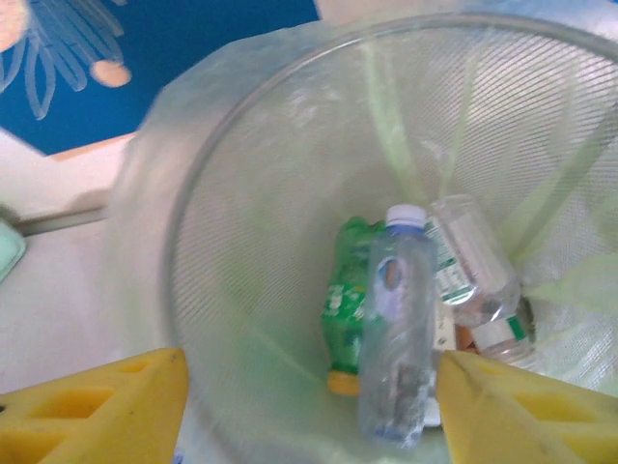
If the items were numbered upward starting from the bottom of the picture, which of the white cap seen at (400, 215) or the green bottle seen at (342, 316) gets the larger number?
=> the white cap
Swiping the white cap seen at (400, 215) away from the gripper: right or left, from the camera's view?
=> right
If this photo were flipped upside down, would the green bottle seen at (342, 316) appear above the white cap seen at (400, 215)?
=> yes
